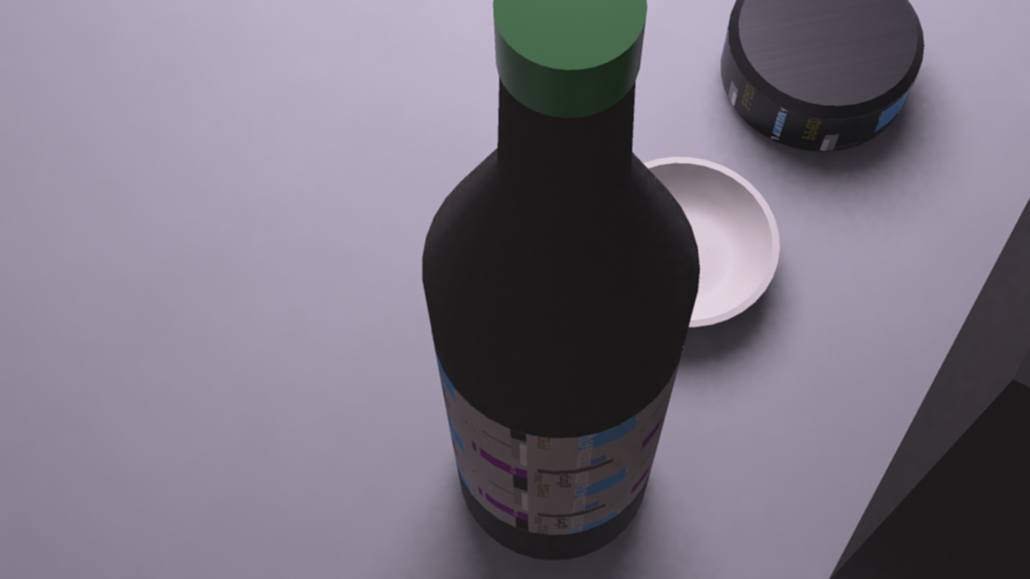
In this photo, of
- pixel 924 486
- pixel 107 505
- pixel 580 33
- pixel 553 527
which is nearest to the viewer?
pixel 580 33

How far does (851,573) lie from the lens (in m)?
0.484

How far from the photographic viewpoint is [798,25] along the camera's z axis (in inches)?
22.66

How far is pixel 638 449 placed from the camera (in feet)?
1.378

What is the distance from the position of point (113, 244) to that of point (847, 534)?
0.330 metres

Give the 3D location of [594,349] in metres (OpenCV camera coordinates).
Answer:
(0.020, 0.015, 0.336)

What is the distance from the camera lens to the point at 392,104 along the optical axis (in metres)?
0.603

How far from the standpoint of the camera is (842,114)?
1.835 feet

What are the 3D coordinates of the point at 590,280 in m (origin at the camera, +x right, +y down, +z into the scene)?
(0.018, -0.002, 0.320)

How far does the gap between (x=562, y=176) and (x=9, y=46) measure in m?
0.424

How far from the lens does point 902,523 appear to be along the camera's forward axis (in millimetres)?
418

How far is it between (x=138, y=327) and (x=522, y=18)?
13.76 inches

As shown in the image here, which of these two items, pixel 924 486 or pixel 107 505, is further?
pixel 107 505

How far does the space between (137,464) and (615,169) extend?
12.29 inches

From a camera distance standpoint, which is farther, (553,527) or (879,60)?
(879,60)

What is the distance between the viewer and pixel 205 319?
560mm

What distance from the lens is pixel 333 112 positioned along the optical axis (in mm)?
602

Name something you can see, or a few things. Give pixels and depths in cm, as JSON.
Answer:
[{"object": "can", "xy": [821, 68], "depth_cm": 56.6}]
